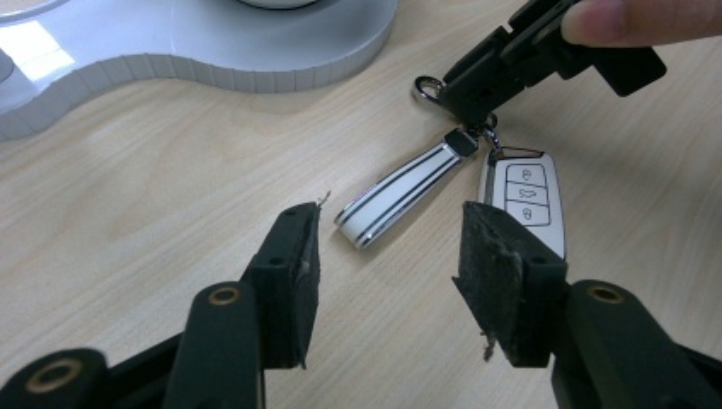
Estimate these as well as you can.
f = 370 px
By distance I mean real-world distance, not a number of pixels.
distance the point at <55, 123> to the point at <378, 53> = 16.7 cm
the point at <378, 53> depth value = 21.9 cm
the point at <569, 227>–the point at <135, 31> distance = 23.9 cm
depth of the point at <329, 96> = 19.9 cm
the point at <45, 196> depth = 15.2 cm
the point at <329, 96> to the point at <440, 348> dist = 13.6 cm
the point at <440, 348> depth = 15.3 cm
